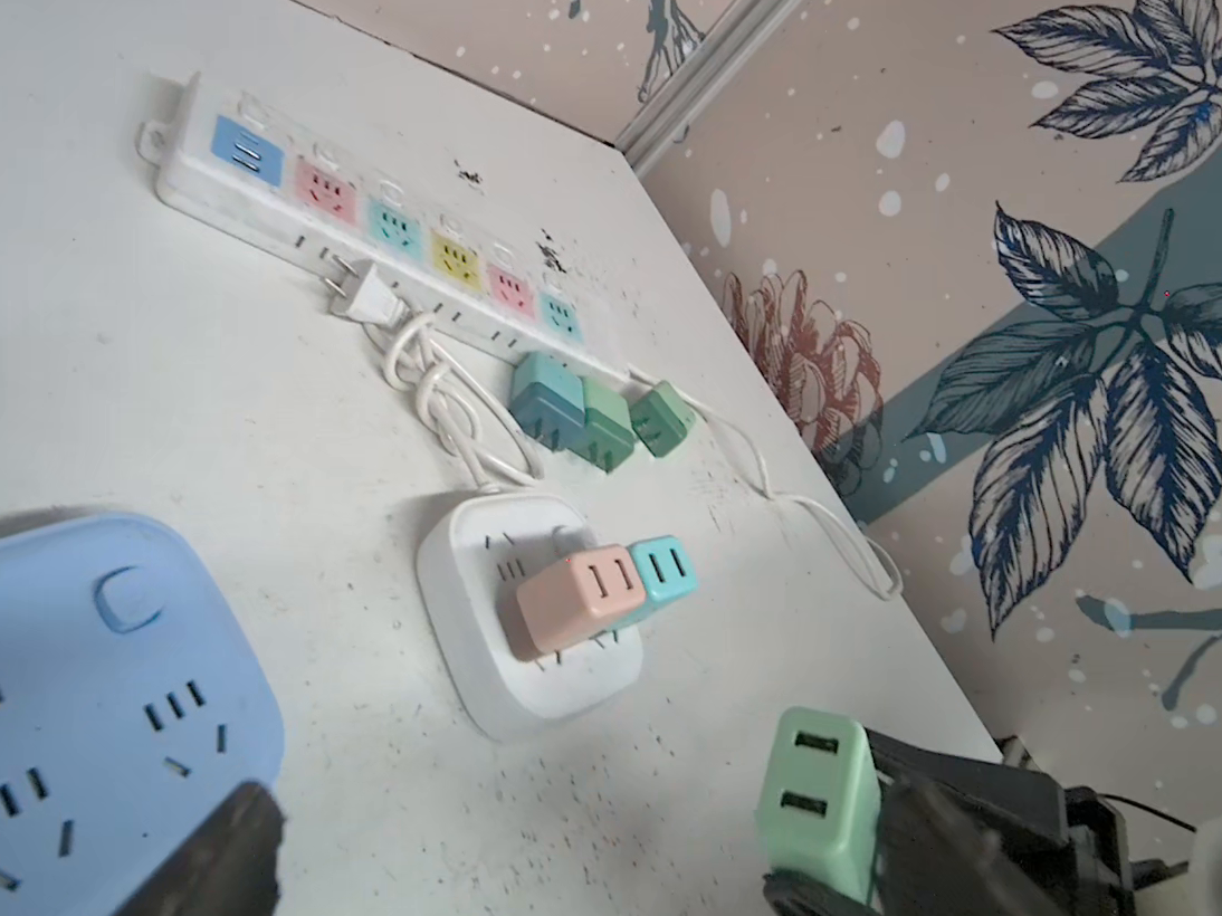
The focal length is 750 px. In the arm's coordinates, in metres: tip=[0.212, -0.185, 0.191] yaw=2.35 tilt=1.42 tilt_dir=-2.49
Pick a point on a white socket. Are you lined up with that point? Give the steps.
White socket: at (528, 693)
Spot straight below the gripper: below the picture
Offset right in the picture ≈ 0.105 m
Offset up in the picture ≈ 0.124 m
Picture right, in the arm's axes = (cos(yaw), sin(yaw)) = (cos(2.35), sin(2.35)) = (-0.703, 0.711)
Picture up, in the arm's axes = (-sin(yaw), cos(yaw)) = (-0.711, -0.703)
Move = offset right · picture right + offset up · picture up = 0.105 · (-0.703, 0.711) + 0.124 · (-0.711, -0.703) = (-0.162, -0.013) m
Goal = tip + move = (0.212, -0.185) + (-0.162, -0.013) = (0.050, -0.198) m
Distance to move = √((-0.162)² + (-0.013)²) = 0.163 m
Lined up (within 0.02 m)? 0.163 ≥ 0.02, so no
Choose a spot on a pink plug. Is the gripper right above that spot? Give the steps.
Pink plug: at (575, 598)
Spot straight below the gripper: below the picture
Offset right in the picture ≈ 0.093 m
Offset up in the picture ≈ 0.136 m
Picture right, in the arm's axes = (cos(yaw), sin(yaw)) = (cos(2.35), sin(2.35)) = (-0.703, 0.711)
Picture up, in the arm's axes = (-sin(yaw), cos(yaw)) = (-0.711, -0.703)
Move = offset right · picture right + offset up · picture up = 0.093 · (-0.703, 0.711) + 0.136 · (-0.711, -0.703) = (-0.162, -0.029) m
Goal = tip + move = (0.212, -0.185) + (-0.162, -0.029) = (0.050, -0.214) m
Distance to move = √((-0.162)² + (-0.029)²) = 0.165 m
Lined up (within 0.02 m)? 0.165 ≥ 0.02, so no
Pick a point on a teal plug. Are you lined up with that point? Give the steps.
Teal plug: at (668, 568)
Spot straight below the gripper: below the picture
Offset right in the picture ≈ 0.144 m
Offset up in the picture ≈ 0.173 m
Picture right, in the arm's axes = (cos(yaw), sin(yaw)) = (cos(2.35), sin(2.35)) = (-0.703, 0.711)
Picture up, in the arm's axes = (-sin(yaw), cos(yaw)) = (-0.711, -0.703)
Move = offset right · picture right + offset up · picture up = 0.144 · (-0.703, 0.711) + 0.173 · (-0.711, -0.703) = (-0.224, -0.019) m
Goal = tip + move = (0.212, -0.185) + (-0.224, -0.019) = (-0.012, -0.204) m
Distance to move = √((-0.224)² + (-0.019)²) = 0.225 m
Lined up (within 0.02 m)? 0.225 ≥ 0.02, so no
